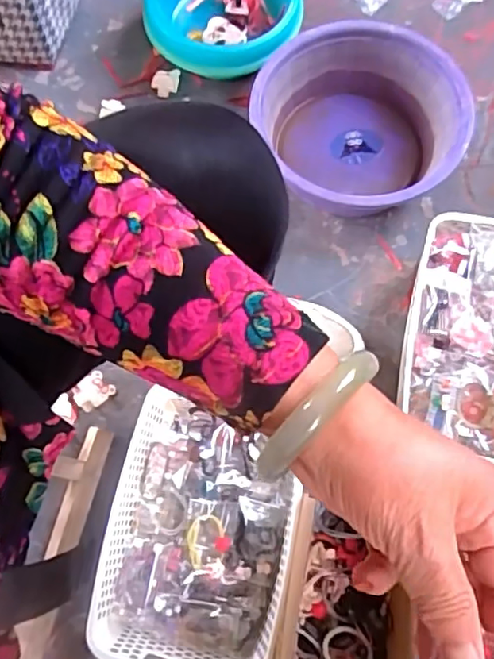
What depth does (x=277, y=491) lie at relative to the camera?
706mm

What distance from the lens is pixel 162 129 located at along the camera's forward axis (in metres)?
0.345

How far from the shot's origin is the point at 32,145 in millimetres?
273

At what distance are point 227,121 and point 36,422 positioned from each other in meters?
0.249

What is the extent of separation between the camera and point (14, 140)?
271mm

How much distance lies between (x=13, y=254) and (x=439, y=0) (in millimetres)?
956

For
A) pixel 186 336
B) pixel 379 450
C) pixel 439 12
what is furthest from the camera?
pixel 439 12

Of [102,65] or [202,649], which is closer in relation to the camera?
[202,649]

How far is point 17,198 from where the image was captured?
26.9 centimetres

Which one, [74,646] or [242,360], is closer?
[242,360]

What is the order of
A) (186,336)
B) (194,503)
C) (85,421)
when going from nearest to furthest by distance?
(186,336) → (194,503) → (85,421)

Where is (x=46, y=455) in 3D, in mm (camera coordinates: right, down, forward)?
(-149, 92, 430)

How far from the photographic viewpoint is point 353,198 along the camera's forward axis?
742 mm

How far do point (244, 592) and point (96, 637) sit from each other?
0.165 metres

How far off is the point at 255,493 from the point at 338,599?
14.0cm

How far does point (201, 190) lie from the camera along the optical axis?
33.2 cm

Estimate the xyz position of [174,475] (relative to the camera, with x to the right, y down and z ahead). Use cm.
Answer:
(-8.8, 16.9, 69.2)

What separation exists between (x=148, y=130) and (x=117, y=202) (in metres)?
0.093

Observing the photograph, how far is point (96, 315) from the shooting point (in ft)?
0.904

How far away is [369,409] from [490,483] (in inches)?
2.17

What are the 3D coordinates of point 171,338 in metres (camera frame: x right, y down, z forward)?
(-0.035, 0.003, 0.263)

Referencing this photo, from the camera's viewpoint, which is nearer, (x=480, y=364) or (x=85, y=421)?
(x=480, y=364)

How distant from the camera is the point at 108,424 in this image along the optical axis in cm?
76.8
